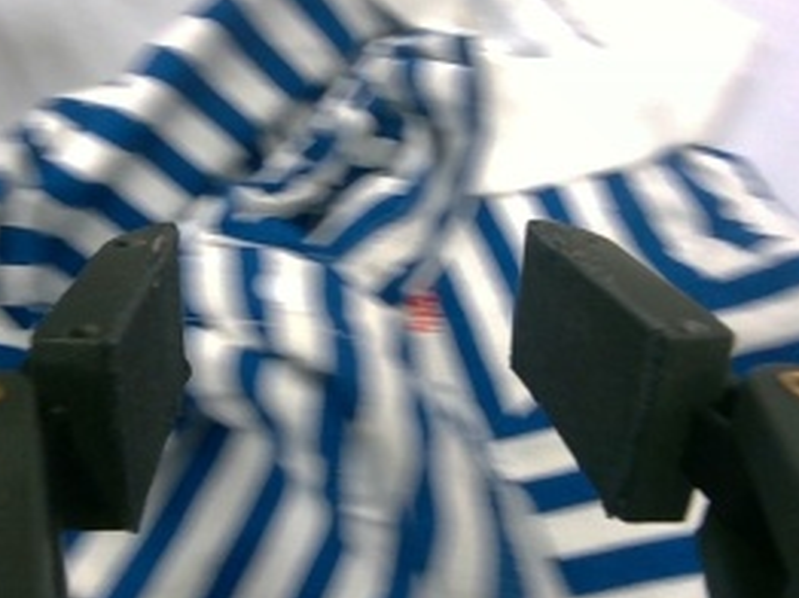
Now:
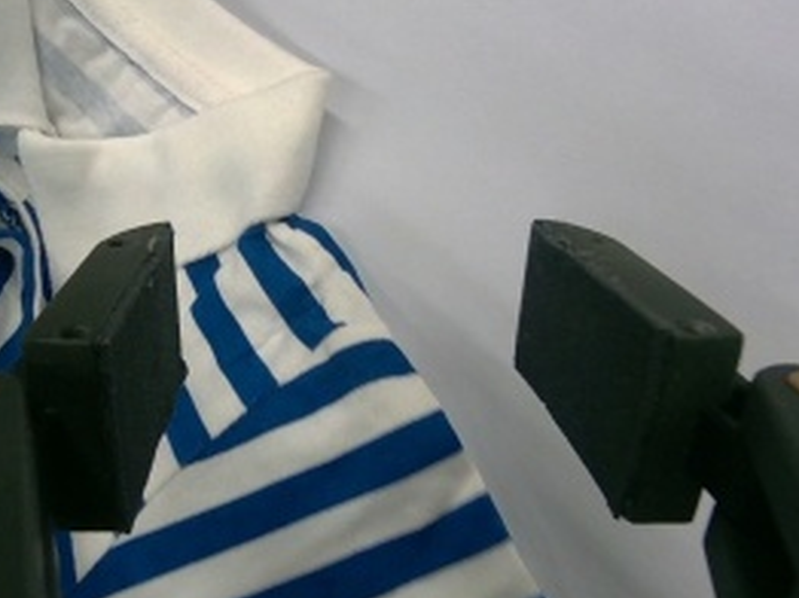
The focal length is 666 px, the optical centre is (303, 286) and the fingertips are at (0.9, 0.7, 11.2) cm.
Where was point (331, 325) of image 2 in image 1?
[751, 237]
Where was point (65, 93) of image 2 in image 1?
[477, 13]
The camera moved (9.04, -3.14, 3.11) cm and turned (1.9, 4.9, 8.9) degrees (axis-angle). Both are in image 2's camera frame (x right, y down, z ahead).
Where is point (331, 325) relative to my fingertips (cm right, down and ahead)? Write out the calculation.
In image 1: (751, 237)
Lens distortion: small
With the camera's turn undone = (751, 237) rotated by (-1.9, -4.9, -8.9) degrees = (661, 200)
Parallax in x = 661 - 331 = 330 px
Pixels from centre = 661 - 303 = 358 px
Depth = (focal length * move right - pixels from centre * move ahead) / parallax = (666 * 9.04 - 358 * 3.11) / 330 = (6020.64 - 1113.38) / 330 = 4907.26 / 330 = 14.9 cm
Right of the camera = (x - centre x) * depth / focal length = (331 - 303) * 14.9 / 666 = 0.6 cm
Down from the camera = (y - centre y) * depth / focal length = (325 - 286) * 14.9 / 666 = 0.9 cm
From the fingertips = (right, down, depth) - fingertips = (0.6, 0.9, 14.9) - (0.9, 0.7, 11.2) = (-0.3, 0.2, 3.7) cm
Is that point where the fingertips would close? no
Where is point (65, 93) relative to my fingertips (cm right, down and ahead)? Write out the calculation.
In image 1: (477, 13)
Lens distortion: small
With the camera's turn undone = (477, 13) rotated by (-1.9, -4.9, -8.9) degrees = (375, 24)
Parallax in x = 375 - 65 = 310 px
Pixels from centre = 375 - 303 = 72 px
Depth = (focal length * move right - pixels from centre * move ahead) / parallax = (666 * 9.04 - 72 * 3.11) / 310 = (6020.64 - 223.92) / 310 = 5796.72 / 310 = 18.7 cm
Right of the camera = (x - centre x) * depth / focal length = (65 - 303) * 18.7 / 666 = -6.7 cm
Down from the camera = (y - centre y) * depth / focal length = (93 - 286) * 18.7 / 666 = -5.4 cm
From the fingertips = (right, down, depth) - fingertips = (-6.7, -5.4, 18.7) - (0.9, 0.7, 11.2) = (-7.6, -6.1, 7.5) cm
Is that point where the fingertips would close? no
